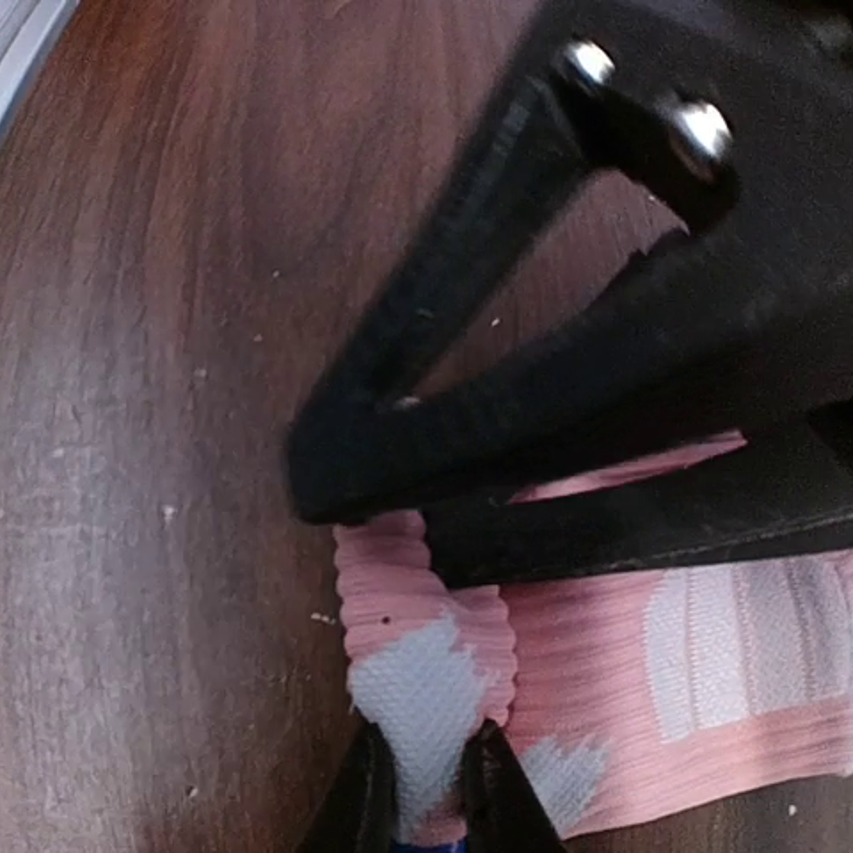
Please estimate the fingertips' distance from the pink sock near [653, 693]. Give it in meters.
Looks like 0.047 metres.
